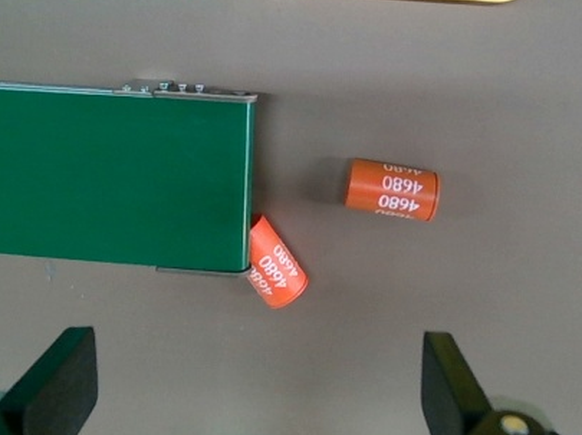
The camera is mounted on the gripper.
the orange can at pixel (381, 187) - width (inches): 1.7
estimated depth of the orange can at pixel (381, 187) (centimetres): 49.6
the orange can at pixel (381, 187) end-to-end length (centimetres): 8.3
